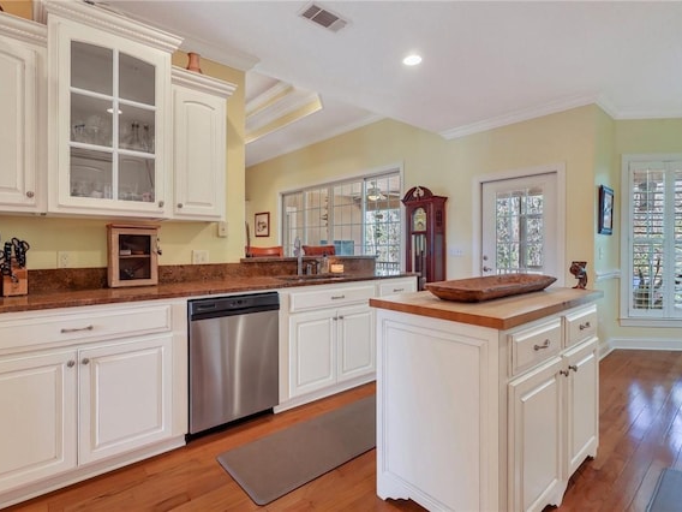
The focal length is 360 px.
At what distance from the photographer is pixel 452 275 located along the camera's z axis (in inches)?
182

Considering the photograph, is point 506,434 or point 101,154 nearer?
point 506,434

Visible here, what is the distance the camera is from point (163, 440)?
1981 mm

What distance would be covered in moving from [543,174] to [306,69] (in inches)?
105

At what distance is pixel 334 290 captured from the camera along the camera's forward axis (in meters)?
2.71

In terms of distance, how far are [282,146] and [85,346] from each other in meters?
5.36

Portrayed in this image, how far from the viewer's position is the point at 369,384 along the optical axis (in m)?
3.02

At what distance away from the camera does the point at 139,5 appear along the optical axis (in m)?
2.23

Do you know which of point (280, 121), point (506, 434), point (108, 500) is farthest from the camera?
point (280, 121)

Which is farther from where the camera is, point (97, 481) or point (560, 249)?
point (560, 249)

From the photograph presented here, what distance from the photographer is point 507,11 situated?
226 cm

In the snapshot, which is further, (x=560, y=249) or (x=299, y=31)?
(x=560, y=249)

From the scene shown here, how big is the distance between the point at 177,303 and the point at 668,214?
201 inches

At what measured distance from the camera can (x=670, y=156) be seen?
4103 mm

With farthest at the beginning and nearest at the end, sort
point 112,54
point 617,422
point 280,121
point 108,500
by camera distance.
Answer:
1. point 280,121
2. point 617,422
3. point 112,54
4. point 108,500

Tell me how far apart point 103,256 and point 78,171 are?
567 millimetres

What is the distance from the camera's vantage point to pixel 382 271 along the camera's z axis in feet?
17.7

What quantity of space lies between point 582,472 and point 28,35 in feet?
11.7

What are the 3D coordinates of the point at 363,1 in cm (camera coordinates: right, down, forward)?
(13, -153, 218)

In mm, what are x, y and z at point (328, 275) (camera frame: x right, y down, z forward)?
(-112, 172, 3159)

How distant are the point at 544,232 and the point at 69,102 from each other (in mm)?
4164

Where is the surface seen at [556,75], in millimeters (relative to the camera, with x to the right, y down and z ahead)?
(1822, -1530, 3102)

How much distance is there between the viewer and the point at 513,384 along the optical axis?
1324 millimetres
